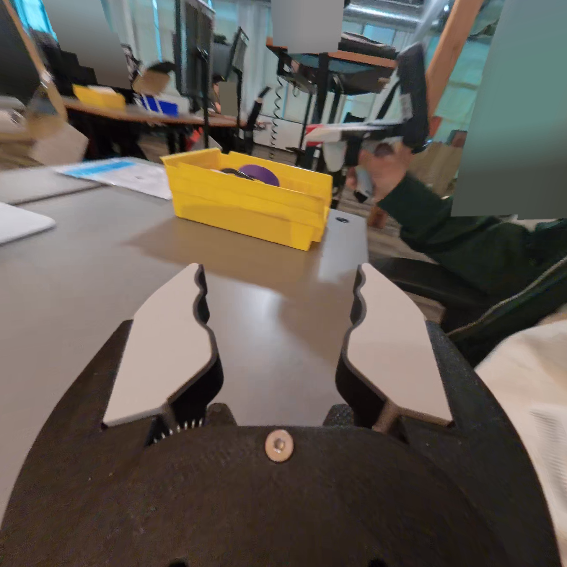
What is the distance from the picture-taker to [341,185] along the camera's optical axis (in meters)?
2.34

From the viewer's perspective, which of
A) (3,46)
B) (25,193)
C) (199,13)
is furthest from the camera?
(199,13)

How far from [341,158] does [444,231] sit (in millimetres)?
205

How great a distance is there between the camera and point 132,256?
333mm

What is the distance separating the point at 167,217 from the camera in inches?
17.92

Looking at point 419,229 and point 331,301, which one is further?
point 419,229

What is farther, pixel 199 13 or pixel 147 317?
pixel 199 13

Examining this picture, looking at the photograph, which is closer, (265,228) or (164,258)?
(164,258)

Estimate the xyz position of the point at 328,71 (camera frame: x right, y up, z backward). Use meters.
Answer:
(0.267, 1.256, -1.412)

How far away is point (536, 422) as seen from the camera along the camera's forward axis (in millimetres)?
182

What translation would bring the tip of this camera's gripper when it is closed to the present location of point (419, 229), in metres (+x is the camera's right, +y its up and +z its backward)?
(0.233, 0.082, -0.260)

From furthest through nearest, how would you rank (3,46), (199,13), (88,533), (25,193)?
(199,13) > (25,193) > (3,46) > (88,533)

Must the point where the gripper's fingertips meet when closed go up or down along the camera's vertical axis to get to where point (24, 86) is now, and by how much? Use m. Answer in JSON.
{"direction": "up", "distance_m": 0.222}

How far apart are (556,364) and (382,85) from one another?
2314 mm

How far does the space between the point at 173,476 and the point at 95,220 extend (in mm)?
479

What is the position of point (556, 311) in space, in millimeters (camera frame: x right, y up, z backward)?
(281, -29, -245)

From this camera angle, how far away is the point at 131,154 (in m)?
2.51

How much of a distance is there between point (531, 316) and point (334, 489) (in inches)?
13.26

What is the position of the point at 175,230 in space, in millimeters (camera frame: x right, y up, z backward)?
(-190, 94, -418)

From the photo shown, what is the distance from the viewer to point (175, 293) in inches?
4.00

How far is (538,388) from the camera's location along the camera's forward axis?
0.660 ft

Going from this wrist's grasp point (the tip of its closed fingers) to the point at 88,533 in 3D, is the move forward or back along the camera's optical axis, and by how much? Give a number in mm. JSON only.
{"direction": "back", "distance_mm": 105}

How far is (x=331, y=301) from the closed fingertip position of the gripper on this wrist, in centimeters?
20.0

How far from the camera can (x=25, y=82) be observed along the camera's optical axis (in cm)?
28.0

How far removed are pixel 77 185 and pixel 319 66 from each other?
1.46 metres

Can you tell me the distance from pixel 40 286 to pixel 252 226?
291mm

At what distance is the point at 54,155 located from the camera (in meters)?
2.05
